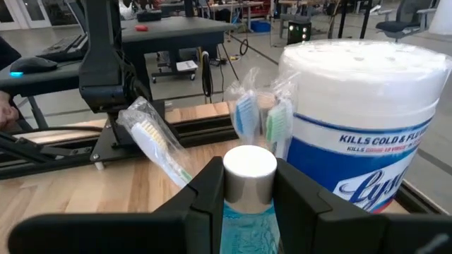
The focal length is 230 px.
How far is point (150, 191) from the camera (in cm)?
34.9
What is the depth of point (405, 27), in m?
3.405
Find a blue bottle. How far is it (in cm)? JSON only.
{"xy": [247, 226], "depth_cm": 9.9}
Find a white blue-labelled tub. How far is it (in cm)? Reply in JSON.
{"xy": [367, 134], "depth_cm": 13.9}
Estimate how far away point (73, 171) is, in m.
0.396
